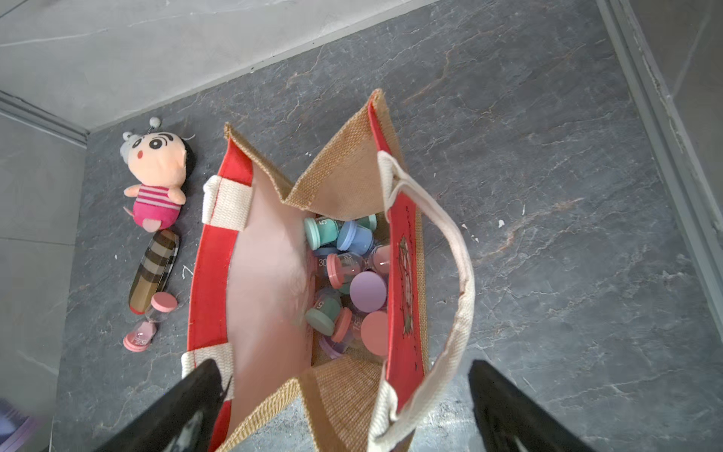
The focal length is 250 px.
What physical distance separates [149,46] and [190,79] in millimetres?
84

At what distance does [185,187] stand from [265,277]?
397 mm

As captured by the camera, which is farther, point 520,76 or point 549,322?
point 520,76

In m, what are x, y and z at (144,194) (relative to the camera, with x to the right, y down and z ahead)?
(-0.381, -0.055, 0.471)

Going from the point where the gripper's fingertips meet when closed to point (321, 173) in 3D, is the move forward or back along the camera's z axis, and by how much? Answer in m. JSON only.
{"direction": "forward", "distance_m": 0.109}

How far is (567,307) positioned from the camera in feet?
1.06

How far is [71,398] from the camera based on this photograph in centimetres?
52.6

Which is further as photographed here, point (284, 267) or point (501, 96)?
point (501, 96)

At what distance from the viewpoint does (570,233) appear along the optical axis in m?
0.34

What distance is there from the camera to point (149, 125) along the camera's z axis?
1.991 ft

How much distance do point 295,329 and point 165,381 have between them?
35.4cm

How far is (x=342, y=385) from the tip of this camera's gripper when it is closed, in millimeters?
150

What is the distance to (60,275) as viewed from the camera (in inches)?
23.83

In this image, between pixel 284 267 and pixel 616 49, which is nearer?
pixel 284 267

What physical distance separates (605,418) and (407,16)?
2.045ft

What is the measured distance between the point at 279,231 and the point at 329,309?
0.409ft

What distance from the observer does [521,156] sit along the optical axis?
36.9 centimetres

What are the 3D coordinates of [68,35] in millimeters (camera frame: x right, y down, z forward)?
(-528, -334, 474)

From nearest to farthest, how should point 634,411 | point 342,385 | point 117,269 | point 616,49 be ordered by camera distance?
point 342,385
point 634,411
point 616,49
point 117,269

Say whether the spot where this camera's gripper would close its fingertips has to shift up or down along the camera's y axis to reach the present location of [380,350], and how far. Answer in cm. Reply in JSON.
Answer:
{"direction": "down", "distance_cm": 7.7}

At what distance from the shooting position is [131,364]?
19.58 inches

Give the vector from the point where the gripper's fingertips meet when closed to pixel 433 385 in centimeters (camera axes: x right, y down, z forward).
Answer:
(6.0, 5.6, 8.6)

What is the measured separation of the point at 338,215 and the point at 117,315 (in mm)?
563

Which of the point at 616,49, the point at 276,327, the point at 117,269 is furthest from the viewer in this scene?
the point at 117,269

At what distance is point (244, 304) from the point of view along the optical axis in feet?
0.77

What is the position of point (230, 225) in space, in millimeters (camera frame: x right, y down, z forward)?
(-104, -1, 221)

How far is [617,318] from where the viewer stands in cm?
30.7
